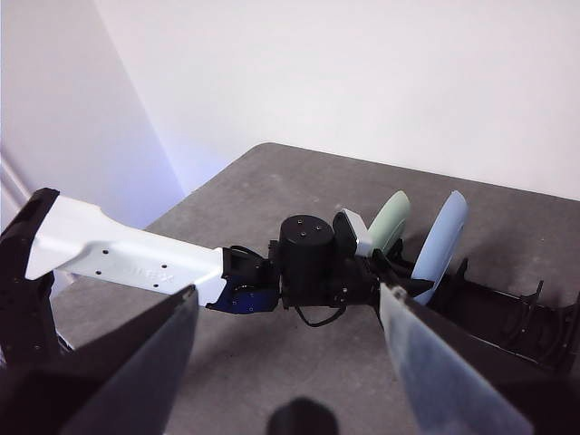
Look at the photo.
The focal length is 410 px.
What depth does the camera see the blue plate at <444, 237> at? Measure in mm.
about 556 mm

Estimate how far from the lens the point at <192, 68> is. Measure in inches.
about 50.1 in

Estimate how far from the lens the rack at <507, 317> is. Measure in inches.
about 25.5 in

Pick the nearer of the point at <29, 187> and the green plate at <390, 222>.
the green plate at <390, 222>

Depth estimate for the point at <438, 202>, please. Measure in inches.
about 35.7 in

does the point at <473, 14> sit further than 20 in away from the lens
yes

